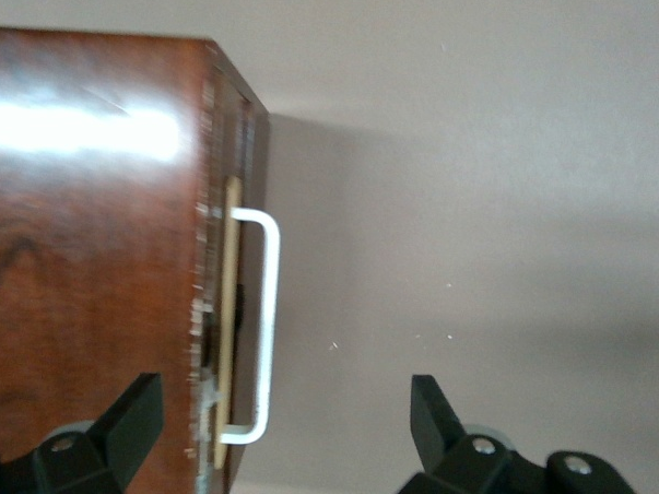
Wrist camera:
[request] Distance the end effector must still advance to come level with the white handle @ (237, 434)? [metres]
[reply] That'd be 0.122 m.
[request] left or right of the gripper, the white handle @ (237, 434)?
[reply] Left, judging by the image.
